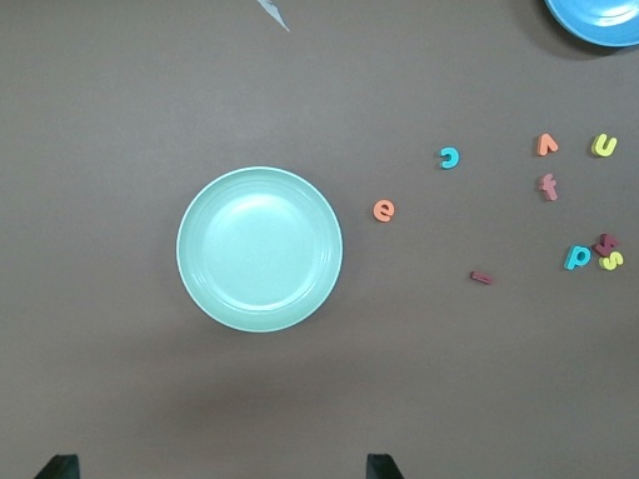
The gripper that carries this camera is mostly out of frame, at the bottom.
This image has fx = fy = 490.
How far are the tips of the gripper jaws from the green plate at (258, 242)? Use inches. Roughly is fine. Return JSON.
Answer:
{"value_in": 18}
